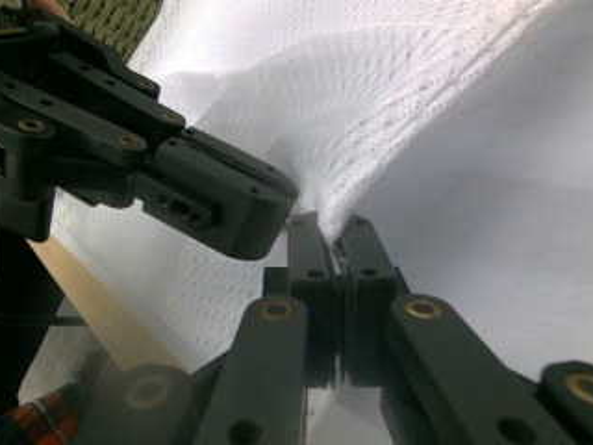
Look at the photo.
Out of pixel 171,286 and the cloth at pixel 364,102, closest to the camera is the cloth at pixel 364,102.
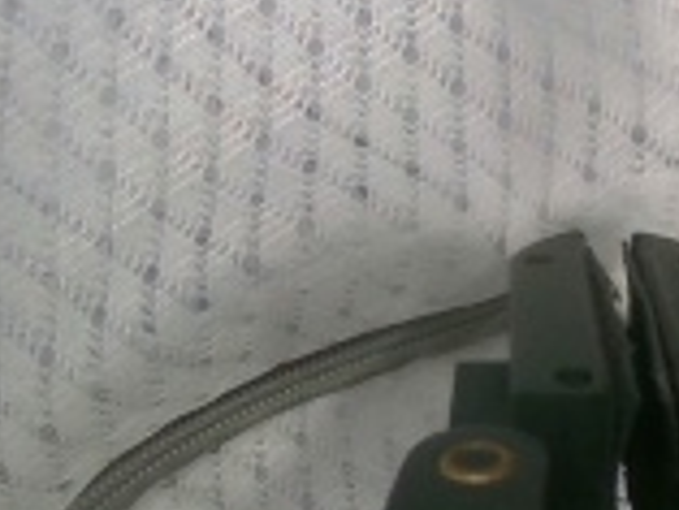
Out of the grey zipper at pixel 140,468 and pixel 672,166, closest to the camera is the grey zipper at pixel 140,468.
